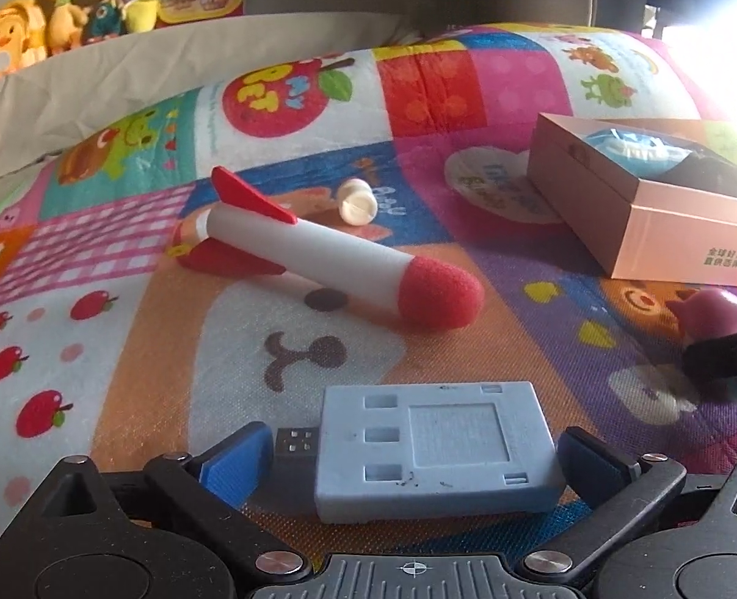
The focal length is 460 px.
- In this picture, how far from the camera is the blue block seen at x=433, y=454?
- Approximately 12.5 cm
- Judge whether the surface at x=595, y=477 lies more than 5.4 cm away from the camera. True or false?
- True
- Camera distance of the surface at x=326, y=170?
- Approximately 42.3 cm
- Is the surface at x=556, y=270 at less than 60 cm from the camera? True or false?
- True
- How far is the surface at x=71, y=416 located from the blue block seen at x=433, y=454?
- Approximately 15.5 cm
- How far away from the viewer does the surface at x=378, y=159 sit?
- Approximately 43.0 cm
